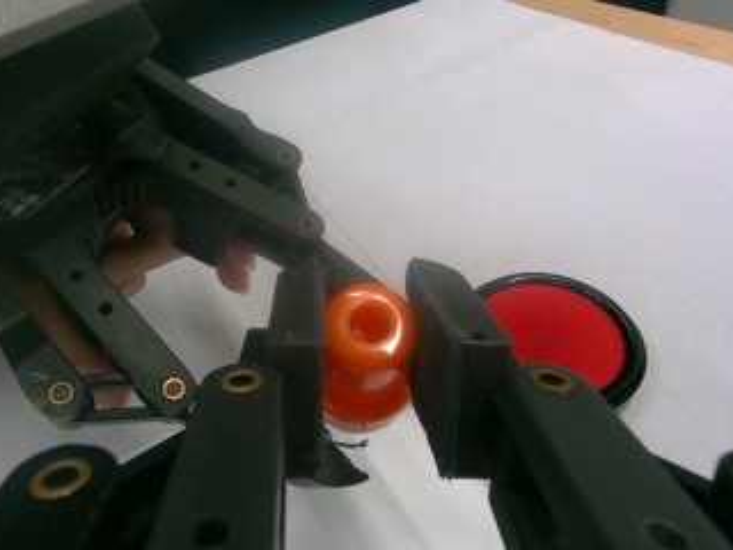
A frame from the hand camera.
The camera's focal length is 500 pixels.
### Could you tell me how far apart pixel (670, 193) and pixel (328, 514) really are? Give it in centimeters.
Approximately 23.1cm.

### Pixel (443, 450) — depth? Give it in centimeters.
Around 8.0cm.

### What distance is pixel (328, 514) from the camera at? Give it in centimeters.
Close to 16.6cm.

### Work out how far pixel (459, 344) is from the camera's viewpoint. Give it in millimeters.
Approximately 76mm.

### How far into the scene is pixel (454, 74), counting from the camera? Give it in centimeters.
39.2cm from the camera.

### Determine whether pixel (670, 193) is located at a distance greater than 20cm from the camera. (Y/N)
Y

